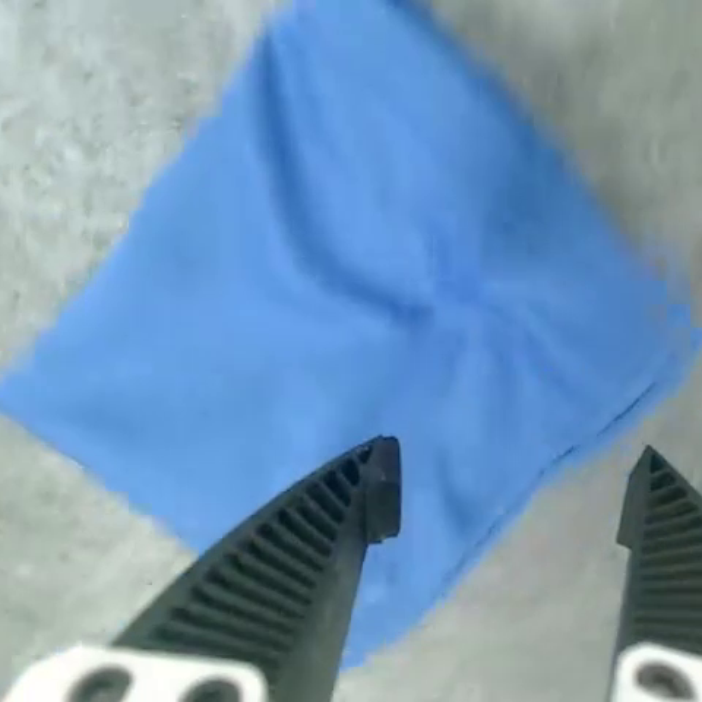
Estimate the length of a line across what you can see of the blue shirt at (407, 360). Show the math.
Actual size: about 15.7 cm
Opposite edges: (161, 171), (554, 473)
Size in the image = sqrt((554 - 161)^2 + (473 - 171)^2) = 496 px
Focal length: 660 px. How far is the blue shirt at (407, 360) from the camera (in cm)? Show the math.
Depth = focal length * actual size / size in the image = 660 * 15.7 / 496 = 20.9 cm
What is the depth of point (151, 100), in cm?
19.6
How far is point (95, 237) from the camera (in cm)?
20.7
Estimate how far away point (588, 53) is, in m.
0.189
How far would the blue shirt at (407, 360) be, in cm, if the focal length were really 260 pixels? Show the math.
Depth = focal length * actual size / size in the image = 260 * 15.7 / 496 = 8.2 cm
